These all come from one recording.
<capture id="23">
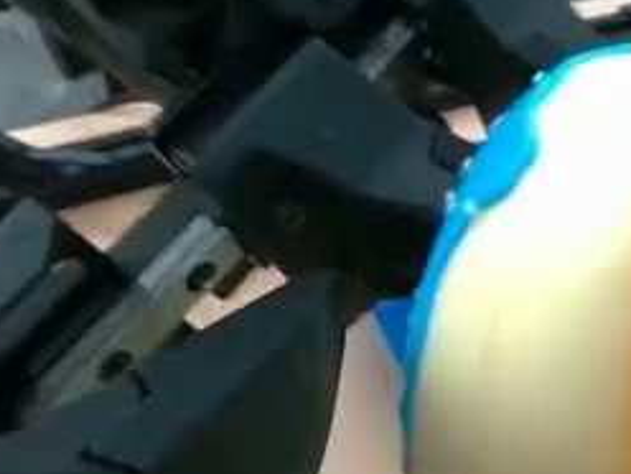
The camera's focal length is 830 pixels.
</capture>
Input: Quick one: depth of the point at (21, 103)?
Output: 301.0 centimeters.
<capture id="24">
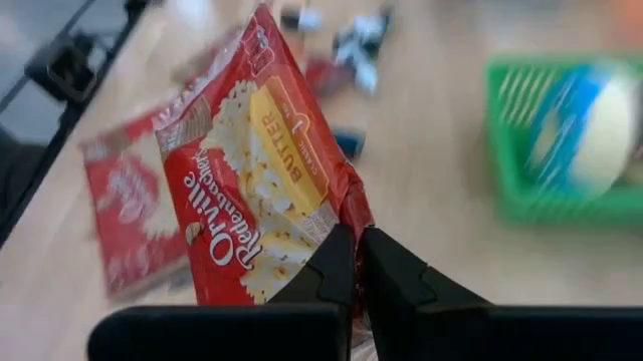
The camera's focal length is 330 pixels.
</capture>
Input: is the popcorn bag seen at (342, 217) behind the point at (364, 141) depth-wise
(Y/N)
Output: N.
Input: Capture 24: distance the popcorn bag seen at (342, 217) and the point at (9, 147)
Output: 39.7 centimeters.
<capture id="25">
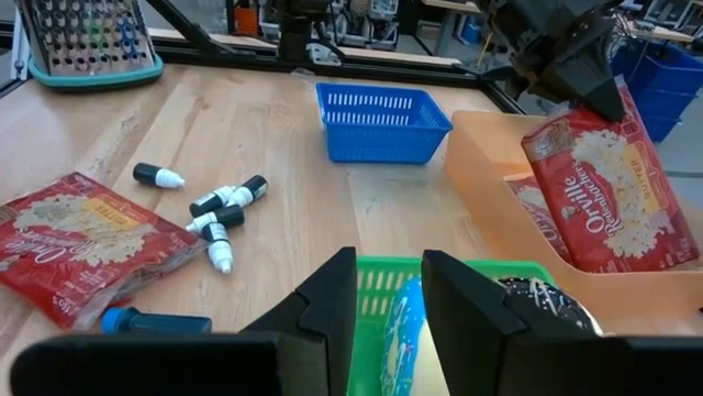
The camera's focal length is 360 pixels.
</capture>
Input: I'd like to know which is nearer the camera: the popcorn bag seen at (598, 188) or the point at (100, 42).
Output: The popcorn bag seen at (598, 188).
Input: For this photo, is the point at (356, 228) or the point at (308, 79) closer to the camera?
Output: The point at (356, 228).
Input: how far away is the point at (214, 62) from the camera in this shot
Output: 59.6 centimeters.
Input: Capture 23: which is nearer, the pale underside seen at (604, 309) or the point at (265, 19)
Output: The pale underside seen at (604, 309).
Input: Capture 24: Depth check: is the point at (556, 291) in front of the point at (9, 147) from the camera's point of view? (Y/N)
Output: Y.
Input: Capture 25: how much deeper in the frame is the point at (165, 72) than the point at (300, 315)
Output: 49.1 centimeters.
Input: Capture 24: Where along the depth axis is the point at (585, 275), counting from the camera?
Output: 19.7 centimeters.
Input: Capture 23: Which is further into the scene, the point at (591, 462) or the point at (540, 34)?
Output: The point at (540, 34).
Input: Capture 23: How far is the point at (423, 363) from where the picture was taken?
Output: 8.9 centimeters.
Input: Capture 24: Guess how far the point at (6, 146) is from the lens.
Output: 33.0 centimeters.
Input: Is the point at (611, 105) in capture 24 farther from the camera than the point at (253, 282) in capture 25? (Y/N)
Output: N.
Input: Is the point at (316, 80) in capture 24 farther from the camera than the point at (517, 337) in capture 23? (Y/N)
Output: Y.
